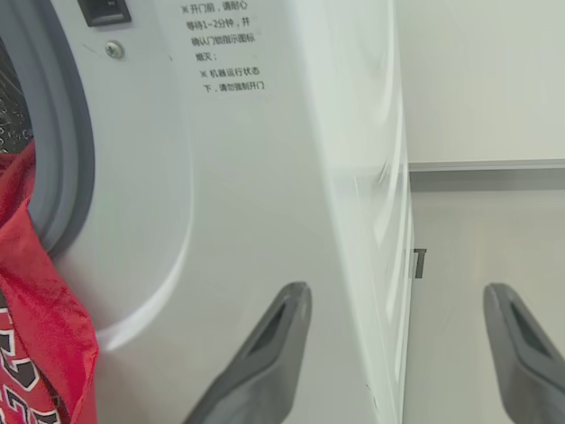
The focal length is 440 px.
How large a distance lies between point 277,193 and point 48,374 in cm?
20.2

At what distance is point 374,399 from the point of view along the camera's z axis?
297 mm

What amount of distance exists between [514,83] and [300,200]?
0.61 m

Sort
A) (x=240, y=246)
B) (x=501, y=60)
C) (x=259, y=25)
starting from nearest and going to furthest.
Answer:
(x=259, y=25) < (x=240, y=246) < (x=501, y=60)

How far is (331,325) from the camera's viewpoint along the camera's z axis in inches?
10.46

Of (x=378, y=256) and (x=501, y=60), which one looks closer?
(x=378, y=256)

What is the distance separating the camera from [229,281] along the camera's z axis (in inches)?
10.45

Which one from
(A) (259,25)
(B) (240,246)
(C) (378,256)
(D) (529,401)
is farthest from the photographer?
(C) (378,256)

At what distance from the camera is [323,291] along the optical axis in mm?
253

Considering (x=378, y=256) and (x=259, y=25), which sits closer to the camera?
(x=259, y=25)

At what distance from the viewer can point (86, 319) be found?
1.033ft

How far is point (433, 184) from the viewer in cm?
89.0

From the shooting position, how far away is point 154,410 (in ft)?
1.18

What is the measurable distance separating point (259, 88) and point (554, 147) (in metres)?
0.69

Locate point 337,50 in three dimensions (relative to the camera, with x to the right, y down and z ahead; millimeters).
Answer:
(30, -84, 247)

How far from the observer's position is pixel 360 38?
0.32m

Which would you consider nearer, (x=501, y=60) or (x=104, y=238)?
(x=104, y=238)

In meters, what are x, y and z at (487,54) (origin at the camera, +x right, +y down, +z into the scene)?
(0.312, -0.244, 0.676)

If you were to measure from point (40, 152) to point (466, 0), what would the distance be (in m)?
0.62

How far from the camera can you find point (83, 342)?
12.32 inches

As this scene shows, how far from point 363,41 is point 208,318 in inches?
8.61

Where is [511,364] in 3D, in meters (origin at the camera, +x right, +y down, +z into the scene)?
(0.045, 0.030, 0.078)

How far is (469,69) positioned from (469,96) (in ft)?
0.14
